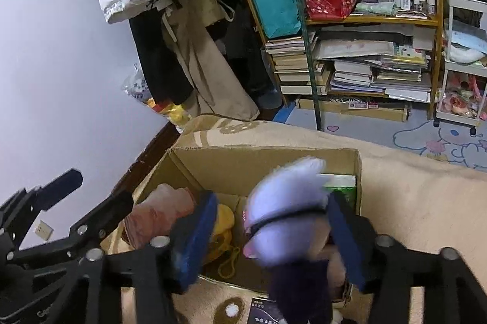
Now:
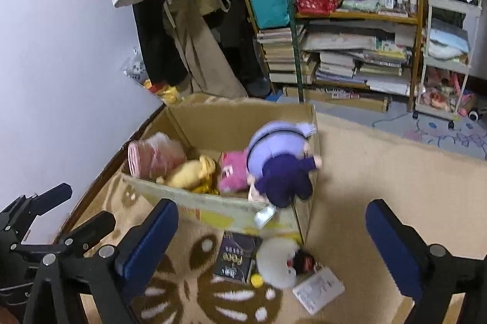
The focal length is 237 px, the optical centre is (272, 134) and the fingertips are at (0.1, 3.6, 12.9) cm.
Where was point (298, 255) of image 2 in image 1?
out of view
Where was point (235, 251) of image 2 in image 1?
[267, 323]
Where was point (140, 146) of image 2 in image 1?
[139, 212]
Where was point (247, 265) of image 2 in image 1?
out of view
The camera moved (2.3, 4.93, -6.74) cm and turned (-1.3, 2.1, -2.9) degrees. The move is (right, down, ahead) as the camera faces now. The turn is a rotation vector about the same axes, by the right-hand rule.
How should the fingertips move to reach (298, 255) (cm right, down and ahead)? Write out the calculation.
In image 1: out of view, so can't triangulate
Depth ≈ 23.8 cm
Right of the camera ≈ 2.9 cm
Down from the camera ≈ 13.5 cm
From the fingertips = (right, down, depth) − fingertips = (2.9, 13.5, 23.8) − (0.1, 3.6, 12.9) = (2.8, 9.9, 10.9) cm
Is that point where the fingertips would close? no
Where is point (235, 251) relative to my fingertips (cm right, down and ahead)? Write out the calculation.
In image 1: (267, 323)
Lens distortion: too large to triangulate
Depth ≈ 26.3 cm
Right of the camera ≈ -4.5 cm
Down from the camera ≈ 14.4 cm
From the fingertips = (right, down, depth) − fingertips = (-4.5, 14.4, 26.3) − (0.1, 3.6, 12.9) = (-4.6, 10.8, 13.4) cm
Is that point where the fingertips would close? no
